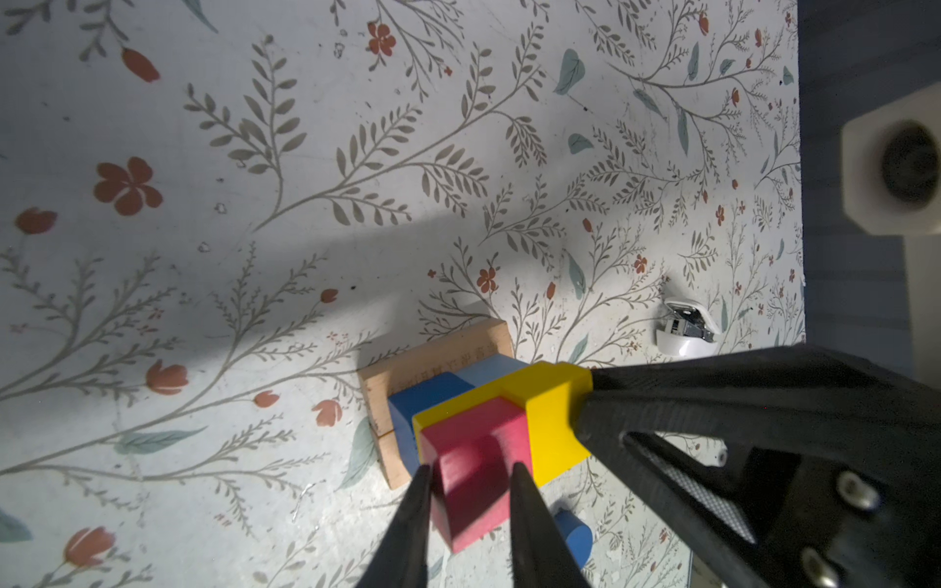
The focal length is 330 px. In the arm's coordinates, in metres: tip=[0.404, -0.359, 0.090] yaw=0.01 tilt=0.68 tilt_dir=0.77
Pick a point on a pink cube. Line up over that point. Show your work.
Pink cube: at (473, 442)
Going straight down, the gripper lands at: (468, 485)
Gap right in the picture: about 0.000 m
Gap up in the picture: about 0.012 m
Picture right, in the arm's axes = (cos(yaw), sin(yaw)) = (cos(0.01), sin(0.01)) = (1.000, 0.010)
Picture up, in the arm's axes = (-sin(yaw), cos(yaw)) = (-0.010, 1.000)
Move = gap right * picture right + gap up * picture up = 0.000 * (1.000, 0.010) + 0.012 * (-0.010, 1.000) = (0.000, 0.012) m
New position = tip + move = (0.404, -0.359) + (0.000, 0.012) = (0.404, -0.347) m
Length of the move = sqrt(0.000^2 + 0.012^2) = 0.012 m
Lined up before the move (within 0.02 m)? 0.012 < 0.02, so yes
